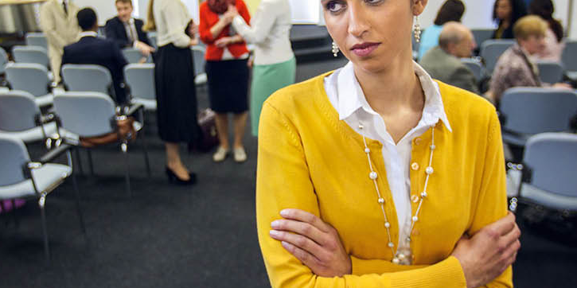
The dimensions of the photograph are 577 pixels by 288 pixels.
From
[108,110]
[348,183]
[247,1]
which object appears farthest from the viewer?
[247,1]

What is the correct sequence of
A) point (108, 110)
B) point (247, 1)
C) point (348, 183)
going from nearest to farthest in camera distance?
point (348, 183) → point (108, 110) → point (247, 1)

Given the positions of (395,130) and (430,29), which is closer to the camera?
(395,130)

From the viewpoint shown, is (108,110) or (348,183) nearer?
(348,183)

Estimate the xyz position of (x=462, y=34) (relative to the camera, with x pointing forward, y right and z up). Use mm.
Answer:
(3337, 1039, 658)

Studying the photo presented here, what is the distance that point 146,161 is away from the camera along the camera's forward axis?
14.5 feet

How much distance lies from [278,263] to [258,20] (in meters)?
3.10

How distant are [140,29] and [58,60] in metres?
1.45

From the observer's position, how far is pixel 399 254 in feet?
3.27

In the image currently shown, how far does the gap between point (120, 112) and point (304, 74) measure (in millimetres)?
4308

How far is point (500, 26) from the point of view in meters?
5.99

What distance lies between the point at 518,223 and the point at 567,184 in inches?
31.0

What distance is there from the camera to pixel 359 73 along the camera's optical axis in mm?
959

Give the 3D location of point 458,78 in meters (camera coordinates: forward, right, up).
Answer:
(3.26, 0.98, 0.39)

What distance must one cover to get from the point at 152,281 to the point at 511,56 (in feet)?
9.11

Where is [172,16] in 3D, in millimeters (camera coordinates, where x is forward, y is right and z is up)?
(3790, -826, 908)

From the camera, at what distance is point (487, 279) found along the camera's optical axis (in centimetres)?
100

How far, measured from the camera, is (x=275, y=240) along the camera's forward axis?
95cm

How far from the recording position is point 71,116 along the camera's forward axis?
3.85m

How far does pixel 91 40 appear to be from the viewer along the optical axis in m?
4.75

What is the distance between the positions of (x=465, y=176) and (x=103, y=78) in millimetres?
4071

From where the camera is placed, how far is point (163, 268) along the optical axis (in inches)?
124

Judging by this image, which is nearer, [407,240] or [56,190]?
[407,240]
